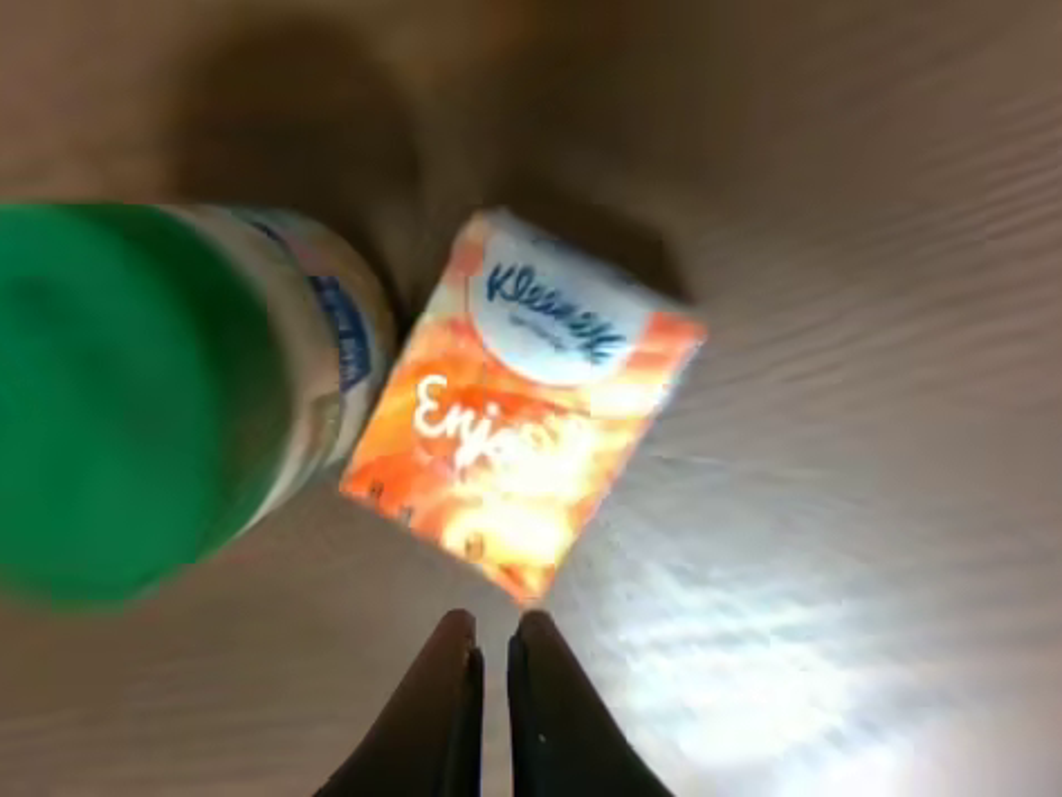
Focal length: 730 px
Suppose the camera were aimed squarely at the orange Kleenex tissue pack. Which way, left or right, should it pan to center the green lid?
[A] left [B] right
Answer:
[A]
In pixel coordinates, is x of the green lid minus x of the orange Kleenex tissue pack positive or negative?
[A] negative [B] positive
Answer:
[A]
